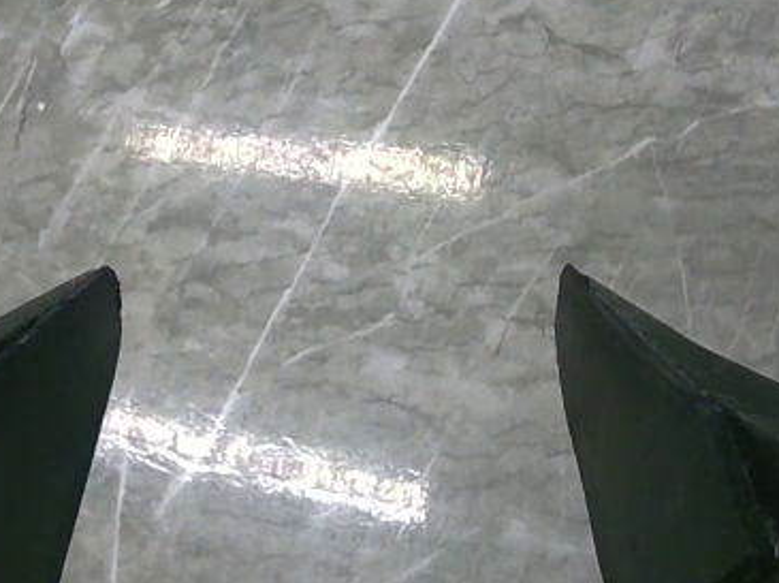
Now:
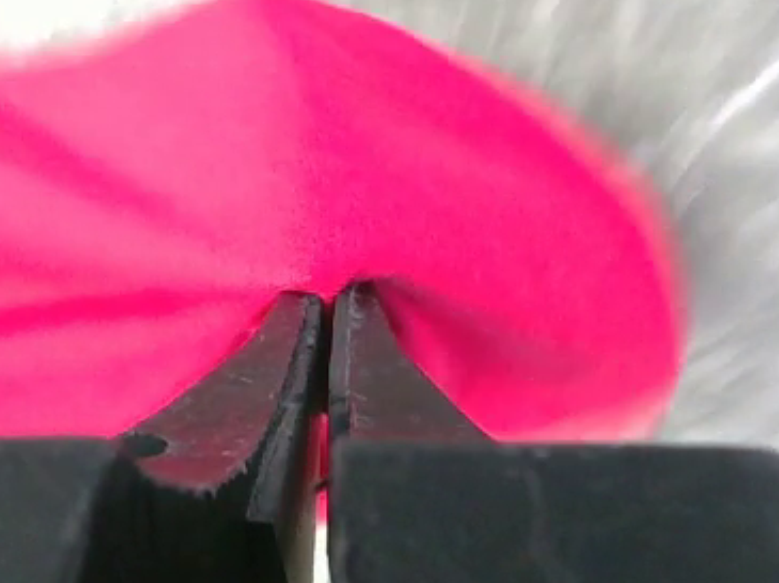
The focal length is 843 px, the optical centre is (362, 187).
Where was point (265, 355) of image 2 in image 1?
on the gripper
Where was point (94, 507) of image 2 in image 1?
on the gripper
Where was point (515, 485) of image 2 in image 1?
on the gripper
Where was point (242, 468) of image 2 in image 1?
on the gripper
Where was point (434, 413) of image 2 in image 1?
on the gripper
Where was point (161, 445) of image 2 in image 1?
on the gripper
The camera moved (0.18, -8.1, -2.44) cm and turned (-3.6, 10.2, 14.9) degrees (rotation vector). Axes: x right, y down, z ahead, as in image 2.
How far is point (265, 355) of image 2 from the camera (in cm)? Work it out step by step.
Same point in image 1: it moves with the camera, so can't triangulate
Depth by eye ~ 10.3 cm
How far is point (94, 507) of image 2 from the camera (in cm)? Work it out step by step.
Same point in image 1: it moves with the camera, so can't triangulate
Depth by eye ~ 3.3 cm
